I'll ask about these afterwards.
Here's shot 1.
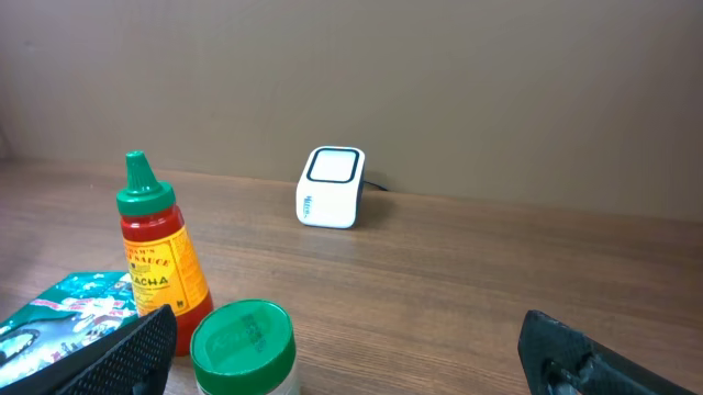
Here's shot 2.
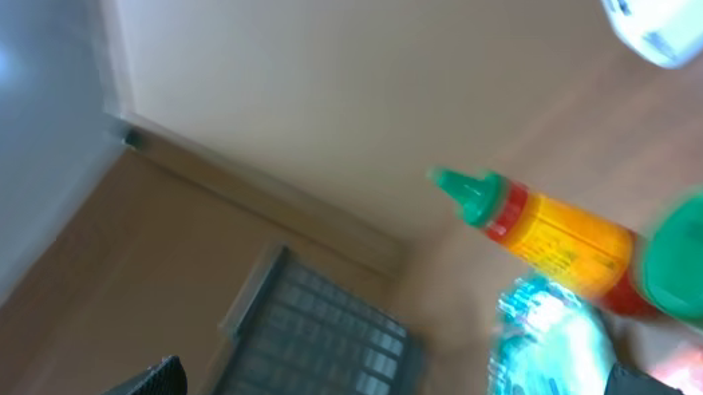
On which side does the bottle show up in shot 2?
right
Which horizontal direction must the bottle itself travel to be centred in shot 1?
right
